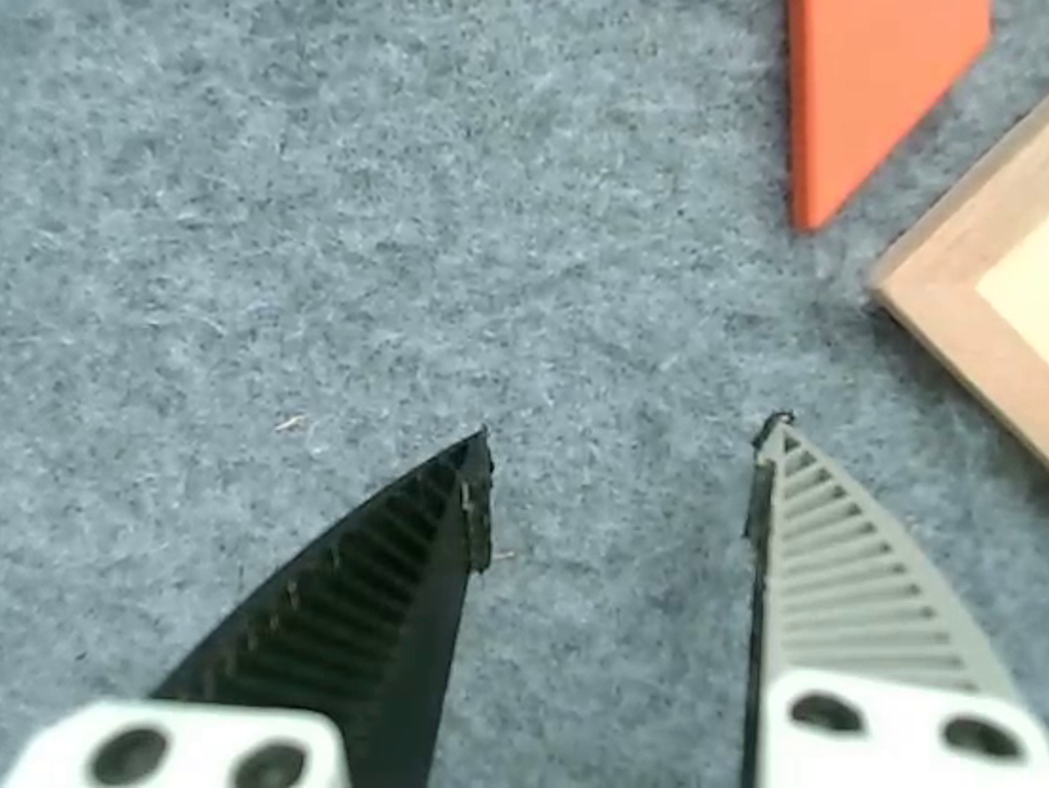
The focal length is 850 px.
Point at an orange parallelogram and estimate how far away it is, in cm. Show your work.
Position in the image: (879, 10)
Edges: (790, 54), (981, 54)
Apparent size = 981 − 790 = 191 px
Real size ≈ 2.5 cm
Distance = focal length × real size / apparent size = 850 × 2.5 / 191 = 11.1 cm
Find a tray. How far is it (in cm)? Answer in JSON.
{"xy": [991, 353], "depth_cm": 12.4}
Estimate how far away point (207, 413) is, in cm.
14.1
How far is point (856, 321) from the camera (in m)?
0.13
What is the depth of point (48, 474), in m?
0.14
